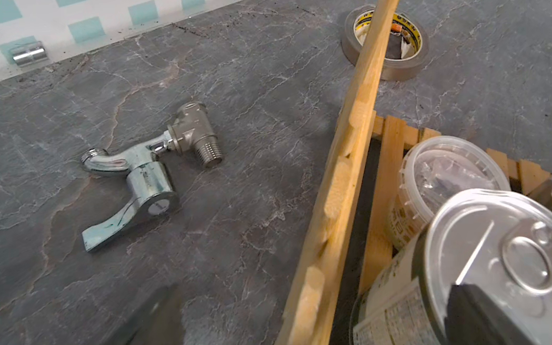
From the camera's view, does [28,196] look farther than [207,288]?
Yes

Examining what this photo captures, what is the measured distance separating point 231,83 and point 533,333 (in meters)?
0.29

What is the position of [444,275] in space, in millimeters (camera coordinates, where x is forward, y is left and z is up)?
(134, -64, -35)

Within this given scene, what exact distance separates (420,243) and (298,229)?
145mm

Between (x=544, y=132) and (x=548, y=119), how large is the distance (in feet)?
0.07

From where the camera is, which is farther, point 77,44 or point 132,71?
point 77,44

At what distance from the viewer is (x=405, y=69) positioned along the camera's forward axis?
35.0cm

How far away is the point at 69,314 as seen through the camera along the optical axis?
0.25 m

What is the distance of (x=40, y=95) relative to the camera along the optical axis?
32.3 centimetres

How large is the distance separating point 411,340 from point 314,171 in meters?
0.17

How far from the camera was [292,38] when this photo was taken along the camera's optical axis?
383 mm

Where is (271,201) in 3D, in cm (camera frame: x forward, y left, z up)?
(29.3, 0.2, -2.0)

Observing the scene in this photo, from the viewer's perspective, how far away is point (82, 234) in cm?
26.8

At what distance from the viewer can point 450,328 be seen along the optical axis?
100mm

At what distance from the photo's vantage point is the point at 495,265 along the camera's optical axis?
13.7 cm

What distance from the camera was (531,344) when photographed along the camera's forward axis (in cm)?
7.4

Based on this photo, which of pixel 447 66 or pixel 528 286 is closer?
pixel 528 286

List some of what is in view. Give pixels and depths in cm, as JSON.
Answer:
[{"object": "chrome tap fitting", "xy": [144, 175], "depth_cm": 26.5}, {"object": "silver tin", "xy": [511, 272], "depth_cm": 13.5}]
